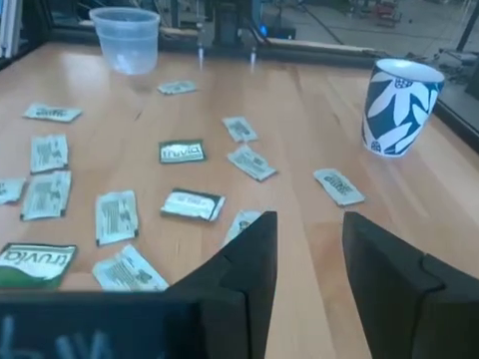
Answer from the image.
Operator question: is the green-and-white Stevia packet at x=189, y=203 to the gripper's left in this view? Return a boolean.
true
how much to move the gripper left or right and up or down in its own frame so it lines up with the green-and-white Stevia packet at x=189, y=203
3.7 inches to the left; 3.0 inches down
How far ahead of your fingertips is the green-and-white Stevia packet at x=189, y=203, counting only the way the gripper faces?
7.3 inches
